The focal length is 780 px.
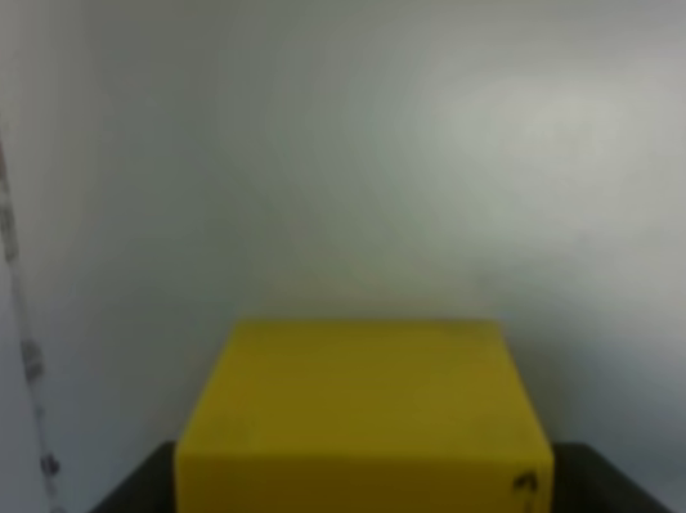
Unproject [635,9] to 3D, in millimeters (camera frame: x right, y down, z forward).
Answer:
(40, -33, 107)

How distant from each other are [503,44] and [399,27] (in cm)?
1.5

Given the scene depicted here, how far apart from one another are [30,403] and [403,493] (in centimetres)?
6.6

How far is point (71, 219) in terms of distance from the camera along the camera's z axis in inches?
4.57

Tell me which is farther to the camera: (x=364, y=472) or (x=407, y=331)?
(x=407, y=331)

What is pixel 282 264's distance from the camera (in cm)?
11.7

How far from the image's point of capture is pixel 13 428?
0.417ft

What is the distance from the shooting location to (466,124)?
112 millimetres

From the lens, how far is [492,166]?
0.11 metres

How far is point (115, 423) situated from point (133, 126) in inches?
1.89

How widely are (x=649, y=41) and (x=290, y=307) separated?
0.06 m

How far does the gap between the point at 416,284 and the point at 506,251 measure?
1.4cm

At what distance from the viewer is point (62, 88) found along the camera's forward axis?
4.37 inches

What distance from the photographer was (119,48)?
0.11 metres

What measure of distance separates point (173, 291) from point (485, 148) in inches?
2.02

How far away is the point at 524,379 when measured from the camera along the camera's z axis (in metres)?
0.12

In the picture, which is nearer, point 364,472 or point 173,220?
point 364,472

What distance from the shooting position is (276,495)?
0.304 ft

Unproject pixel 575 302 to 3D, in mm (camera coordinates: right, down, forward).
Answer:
(35, 7, 117)

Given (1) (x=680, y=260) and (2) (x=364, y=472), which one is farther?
(1) (x=680, y=260)

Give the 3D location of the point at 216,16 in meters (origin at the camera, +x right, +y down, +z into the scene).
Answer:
(-0.017, -0.033, 0.109)
